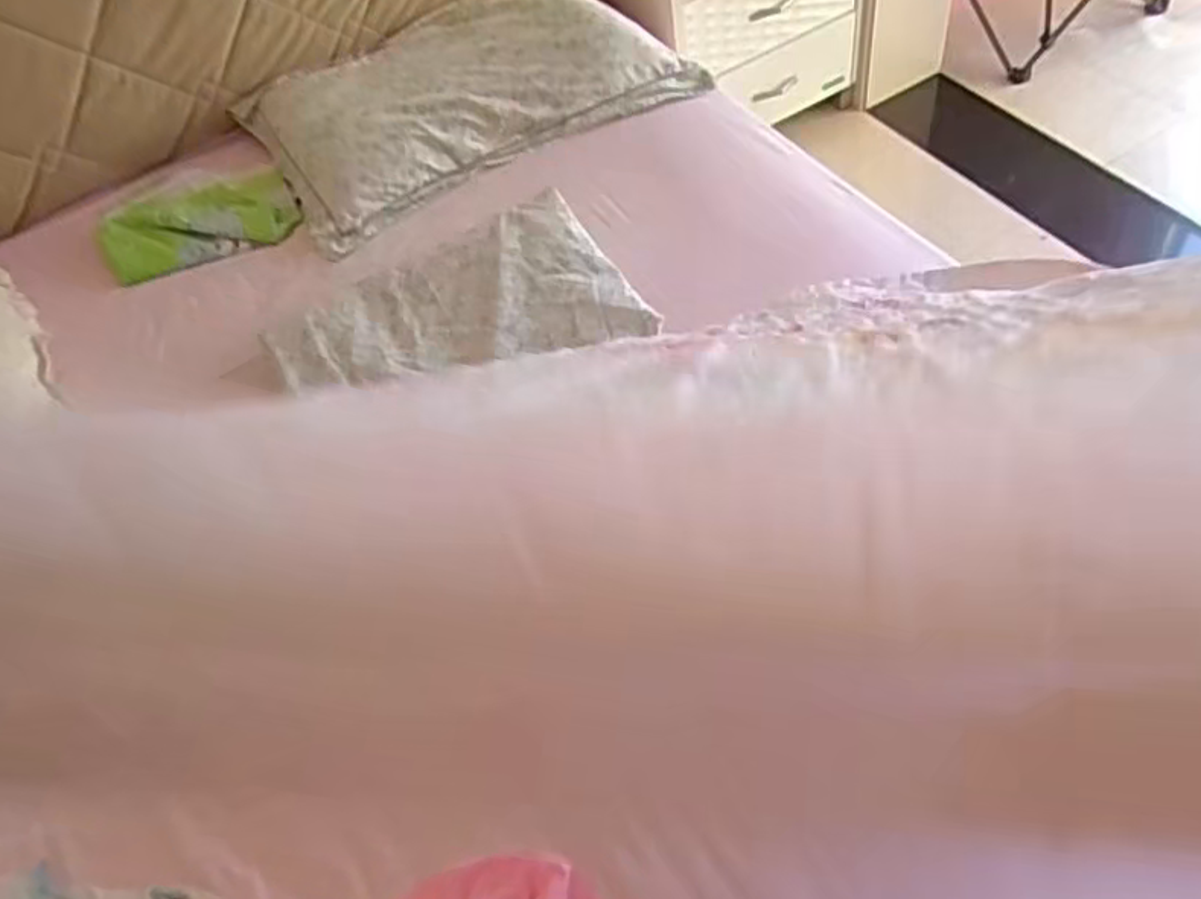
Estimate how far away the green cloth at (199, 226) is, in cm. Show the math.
Opposite edges: (100, 249), (294, 194)
True size ≈ 35.4 cm
Size in pixels = √((294 − 100)² + (249 − 194)²) = 202 px
Focal length ≈ 880 px
Distance from the camera = focal length × true size ÷ size in pixels = 880 × 35.4 ÷ 202 = 154.2 cm
